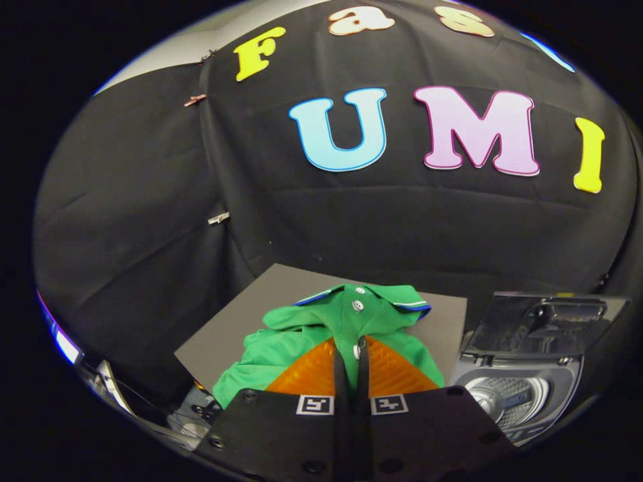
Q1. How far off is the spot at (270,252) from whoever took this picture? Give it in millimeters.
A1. Around 1076 millimeters.

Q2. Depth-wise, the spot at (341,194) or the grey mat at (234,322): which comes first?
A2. The grey mat at (234,322).

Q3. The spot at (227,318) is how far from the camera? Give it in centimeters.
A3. Around 35.8 centimeters.

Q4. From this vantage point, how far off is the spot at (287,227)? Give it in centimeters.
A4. Around 93.2 centimeters.

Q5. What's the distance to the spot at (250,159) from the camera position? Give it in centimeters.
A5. Around 80.9 centimeters.

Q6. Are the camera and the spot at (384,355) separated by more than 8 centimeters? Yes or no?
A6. Yes.

